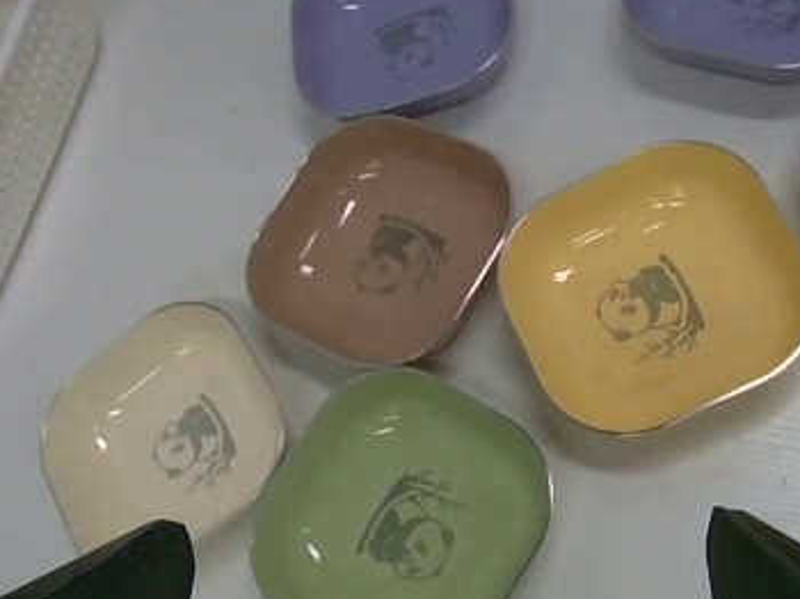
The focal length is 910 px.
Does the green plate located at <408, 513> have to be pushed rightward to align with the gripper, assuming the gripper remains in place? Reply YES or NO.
YES
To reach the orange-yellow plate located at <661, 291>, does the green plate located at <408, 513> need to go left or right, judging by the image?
right
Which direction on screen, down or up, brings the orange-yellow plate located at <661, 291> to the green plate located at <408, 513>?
down
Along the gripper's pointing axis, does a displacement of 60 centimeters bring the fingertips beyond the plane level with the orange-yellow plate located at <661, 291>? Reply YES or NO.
YES
